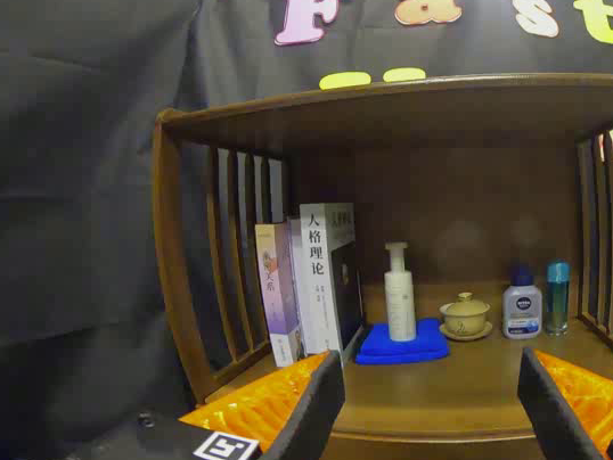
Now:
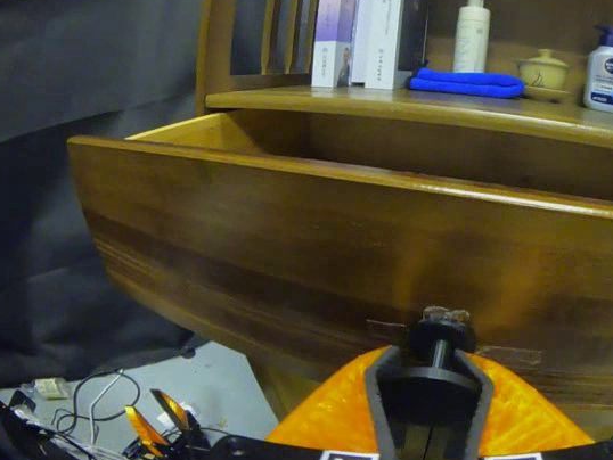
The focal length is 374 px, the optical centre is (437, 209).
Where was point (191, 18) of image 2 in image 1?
[140, 234]
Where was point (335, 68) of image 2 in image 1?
[292, 352]
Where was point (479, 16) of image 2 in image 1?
[402, 282]
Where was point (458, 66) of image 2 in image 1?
[393, 328]
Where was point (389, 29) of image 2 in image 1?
[328, 322]
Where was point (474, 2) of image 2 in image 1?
[396, 268]
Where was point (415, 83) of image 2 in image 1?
[360, 359]
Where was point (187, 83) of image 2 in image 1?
[150, 302]
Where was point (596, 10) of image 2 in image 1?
[506, 234]
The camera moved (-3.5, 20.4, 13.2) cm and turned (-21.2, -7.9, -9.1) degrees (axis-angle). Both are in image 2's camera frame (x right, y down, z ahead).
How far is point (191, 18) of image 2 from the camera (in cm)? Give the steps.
In image 1: (140, 234)
Lens distortion: too large to triangulate
Depth by eye ≈ 62.8 cm
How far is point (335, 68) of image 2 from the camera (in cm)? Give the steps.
In image 1: (292, 352)
Lens distortion: too large to triangulate
Depth by eye ≈ 39.2 cm
